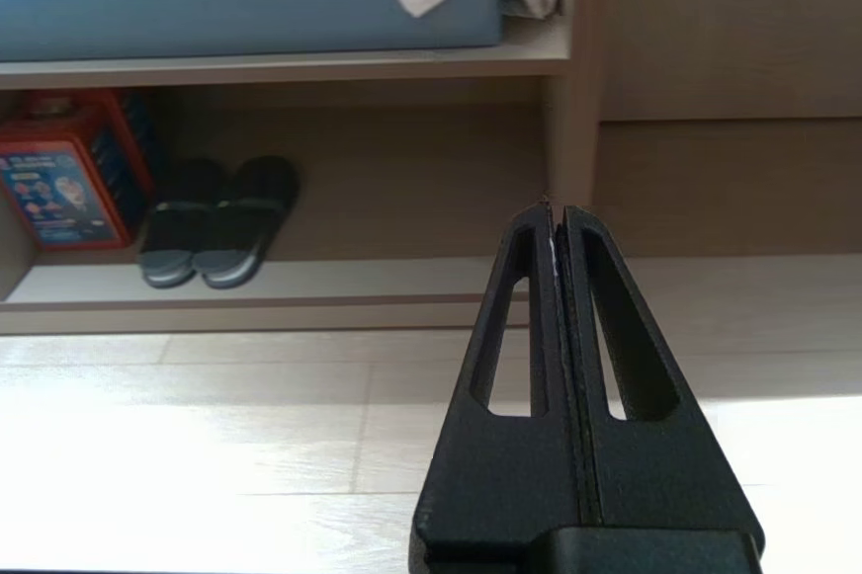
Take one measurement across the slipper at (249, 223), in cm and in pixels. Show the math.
Physical span ≈ 10.1 cm
Edge pixels: (218, 206), (273, 237)
Span in pixels = √((273 − 218)² + (237 − 206)²) = 63 px
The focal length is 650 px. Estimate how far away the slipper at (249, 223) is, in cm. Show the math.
Depth = focal length × physical span / span in pixels = 650 × 10.1 / 63 = 104.2 cm
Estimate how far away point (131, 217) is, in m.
0.981
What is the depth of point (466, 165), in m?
1.116
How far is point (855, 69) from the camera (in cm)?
124.2
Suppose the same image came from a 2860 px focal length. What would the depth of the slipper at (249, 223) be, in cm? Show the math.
Depth = focal length × physical span / span in pixels = 2860 × 10.1 / 63 = 458.5 cm
